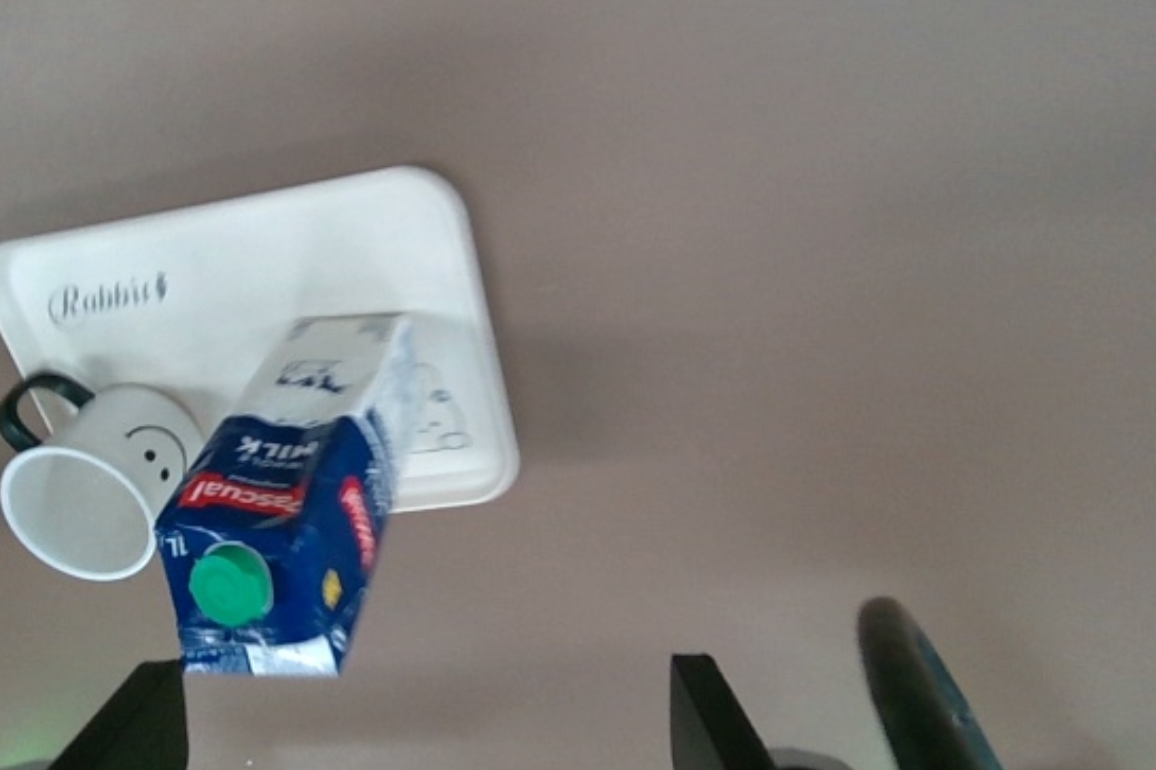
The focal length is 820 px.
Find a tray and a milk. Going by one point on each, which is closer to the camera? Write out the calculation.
Tray: at (329, 251), depth: about 47.6 cm
Milk: at (298, 514), depth: about 32.2 cm
Comparison: 32.2 < 47.6
Closer: milk
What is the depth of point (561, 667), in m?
0.61
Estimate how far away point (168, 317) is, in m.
0.51
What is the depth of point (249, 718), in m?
0.68
